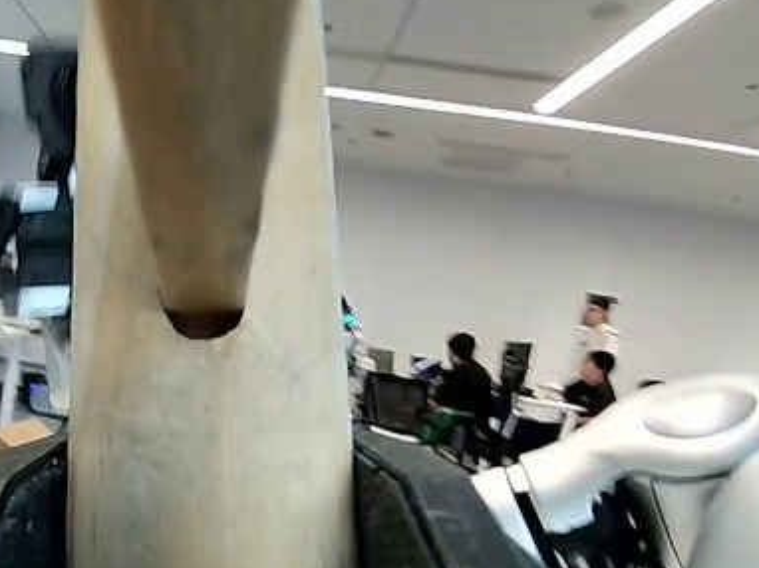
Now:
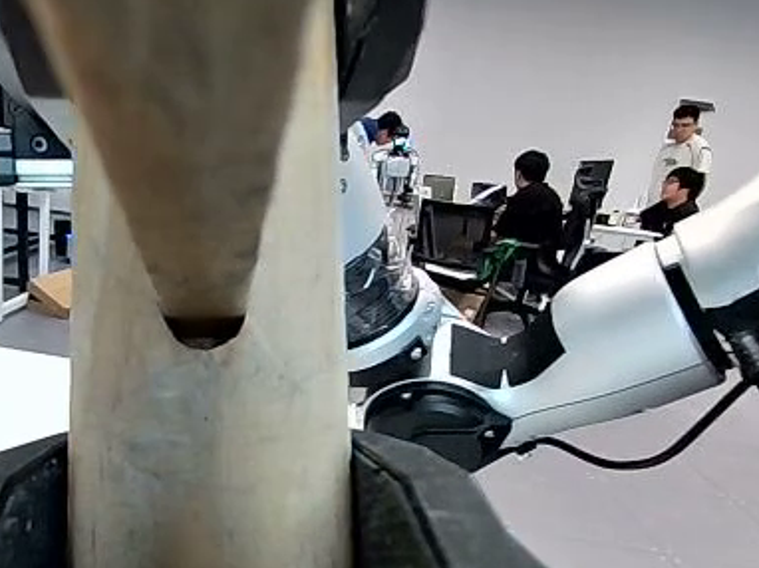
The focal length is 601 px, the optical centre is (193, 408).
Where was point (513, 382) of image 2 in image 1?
out of view
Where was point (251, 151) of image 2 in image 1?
on the gripper
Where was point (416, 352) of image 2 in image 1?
hidden
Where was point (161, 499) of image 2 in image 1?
moved
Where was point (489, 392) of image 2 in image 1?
out of view
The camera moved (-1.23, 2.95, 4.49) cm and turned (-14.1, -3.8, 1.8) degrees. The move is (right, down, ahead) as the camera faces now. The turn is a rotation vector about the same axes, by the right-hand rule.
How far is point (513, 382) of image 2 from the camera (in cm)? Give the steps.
Same point in image 1: out of view, so can't triangulate
Depth by eye ≈ 32.2 cm
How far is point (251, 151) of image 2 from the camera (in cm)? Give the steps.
Same point in image 1: it moves with the camera, so can't triangulate
Depth by eye ≈ 5.0 cm
